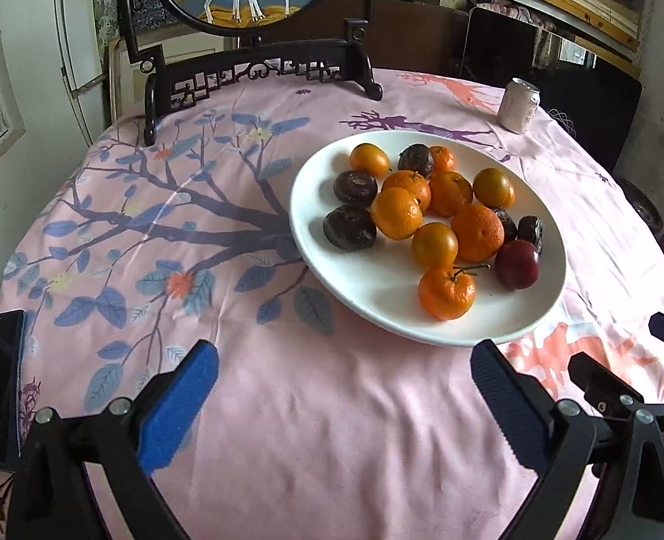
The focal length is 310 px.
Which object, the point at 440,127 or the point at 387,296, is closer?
the point at 387,296

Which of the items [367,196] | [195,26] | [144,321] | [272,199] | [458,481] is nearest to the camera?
[458,481]

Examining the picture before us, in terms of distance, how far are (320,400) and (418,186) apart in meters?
0.187

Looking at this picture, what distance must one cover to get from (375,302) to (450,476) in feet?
0.435

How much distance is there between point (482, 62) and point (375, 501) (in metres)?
1.288

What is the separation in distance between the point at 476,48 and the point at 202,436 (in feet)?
4.248

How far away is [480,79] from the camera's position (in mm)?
937

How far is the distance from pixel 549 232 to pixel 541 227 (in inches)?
0.98

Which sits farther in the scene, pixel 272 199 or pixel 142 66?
pixel 142 66

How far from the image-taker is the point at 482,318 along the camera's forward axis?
0.710 ft

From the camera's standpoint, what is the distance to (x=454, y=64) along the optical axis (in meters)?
0.946

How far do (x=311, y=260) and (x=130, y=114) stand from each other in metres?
0.490

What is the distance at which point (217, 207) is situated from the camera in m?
0.290

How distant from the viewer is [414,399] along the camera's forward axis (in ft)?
0.615

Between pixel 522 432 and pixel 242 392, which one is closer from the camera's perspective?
pixel 522 432

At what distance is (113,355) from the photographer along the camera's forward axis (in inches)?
7.46

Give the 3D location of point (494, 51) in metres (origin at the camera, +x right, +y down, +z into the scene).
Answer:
(0.605, -0.809, 0.834)

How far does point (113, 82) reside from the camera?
0.946m

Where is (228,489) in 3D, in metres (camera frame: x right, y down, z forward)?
(-0.063, 0.132, 0.146)

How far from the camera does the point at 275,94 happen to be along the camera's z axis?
18.20 inches

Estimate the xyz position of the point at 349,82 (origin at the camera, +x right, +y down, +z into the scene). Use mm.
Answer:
(31, -352, 512)

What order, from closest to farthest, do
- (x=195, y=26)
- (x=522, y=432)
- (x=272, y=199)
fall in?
1. (x=522, y=432)
2. (x=272, y=199)
3. (x=195, y=26)

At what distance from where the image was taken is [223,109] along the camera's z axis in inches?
16.59
